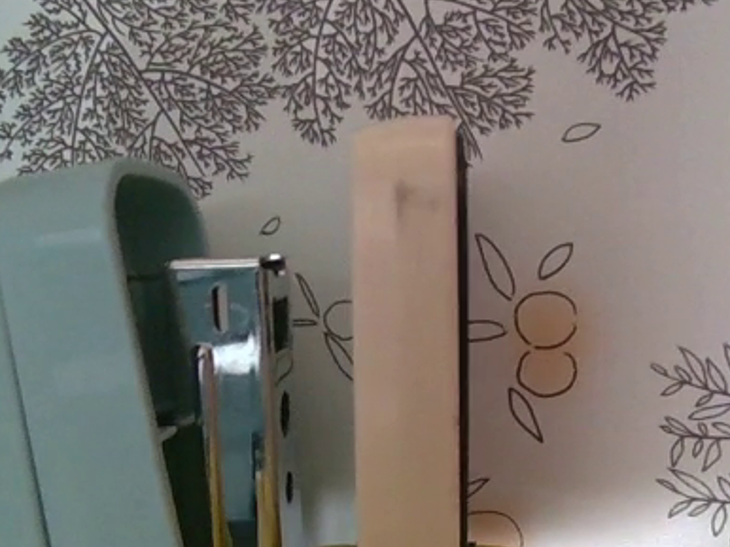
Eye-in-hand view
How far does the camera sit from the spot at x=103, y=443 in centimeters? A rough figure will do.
9 cm
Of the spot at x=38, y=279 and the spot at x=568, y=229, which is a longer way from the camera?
the spot at x=568, y=229
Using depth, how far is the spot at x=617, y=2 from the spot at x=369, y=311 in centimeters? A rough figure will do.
7 cm
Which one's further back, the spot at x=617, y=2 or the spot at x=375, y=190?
the spot at x=617, y=2
